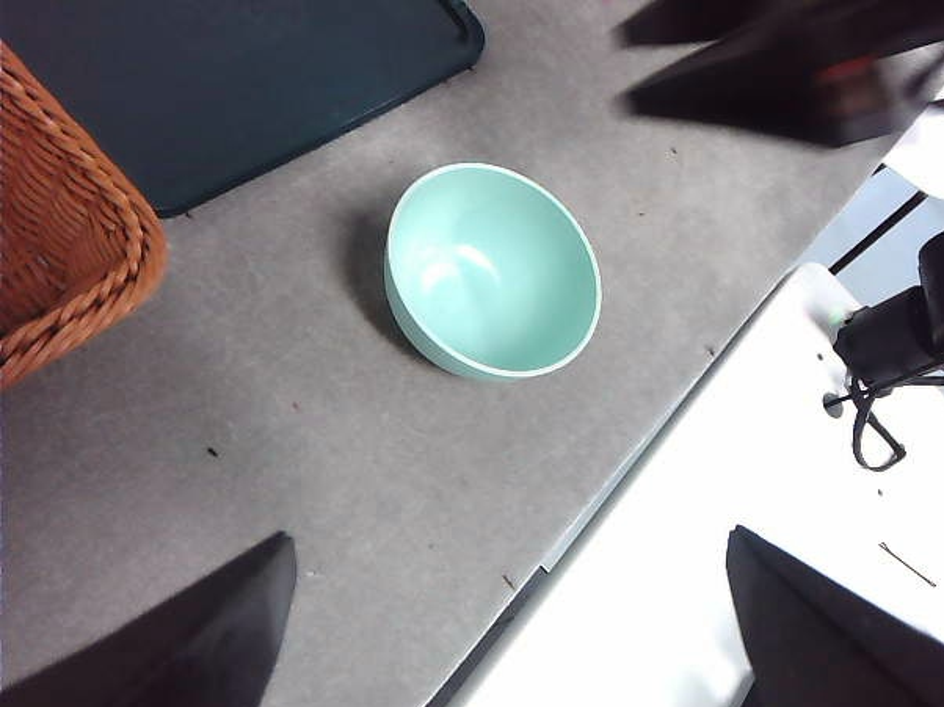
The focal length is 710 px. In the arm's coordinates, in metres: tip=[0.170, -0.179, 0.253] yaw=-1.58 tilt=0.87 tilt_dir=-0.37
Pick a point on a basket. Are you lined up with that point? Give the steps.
Basket: pixel (71, 235)
Spot straight below the gripper: (318, 649)
Offset right in the image ≈ -0.126 m
Offset up in the image ≈ 0.157 m
Image right, in the arm's axes = (cos(yaw), sin(yaw)) = (cos(-1.58), sin(-1.58)) = (-0.009, -1.000)
Image up, in the arm's axes = (-sin(yaw), cos(yaw)) = (1.000, -0.009)
Move = offset right × image right + offset up × image up = -0.126 × (-0.009, -1.000) + 0.157 × (1.000, -0.009) = (0.158, 0.125) m
New position = tip + move = (0.170, -0.179) + (0.158, 0.125) = (0.328, -0.054) m
Length of the move = √(0.158² + 0.125²) = 0.201 m
Lined up (within 0.02 m)? 0.201 ≥ 0.02, so no
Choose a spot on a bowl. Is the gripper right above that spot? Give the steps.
Bowl: pixel (494, 271)
Spot straight below the gripper: (318, 649)
Offset right in the image ≈ 0.078 m
Offset up in the image ≈ 0.213 m
Image right, in the arm's axes = (cos(yaw), sin(yaw)) = (cos(-1.58), sin(-1.58)) = (-0.009, -1.000)
Image up, in the arm's axes = (-sin(yaw), cos(yaw)) = (1.000, -0.009)
Move = offset right × image right + offset up × image up = 0.078 × (-0.009, -1.000) + 0.213 × (1.000, -0.009) = (0.212, -0.080) m
New position = tip + move = (0.170, -0.179) + (0.212, -0.080) = (0.382, -0.259) m
Length of the move = √(0.212² + (-0.080)²) = 0.227 m
Lined up (within 0.02 m)? 0.227 ≥ 0.02, so no
